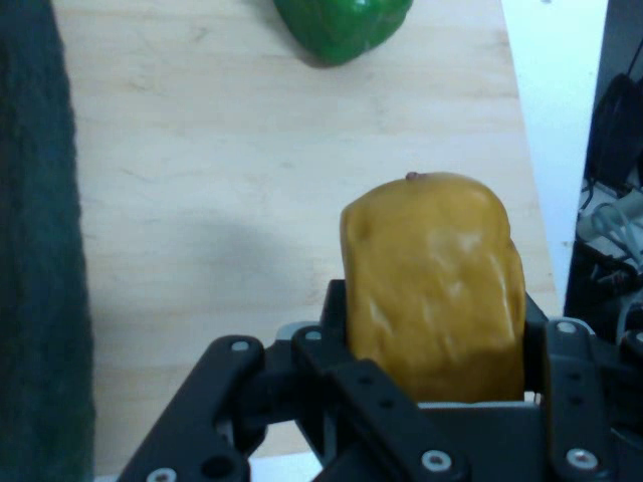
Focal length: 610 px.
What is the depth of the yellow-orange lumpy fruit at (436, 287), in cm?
15.9
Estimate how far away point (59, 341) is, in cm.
26.1
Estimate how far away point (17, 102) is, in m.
0.270
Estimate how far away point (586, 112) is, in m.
0.390
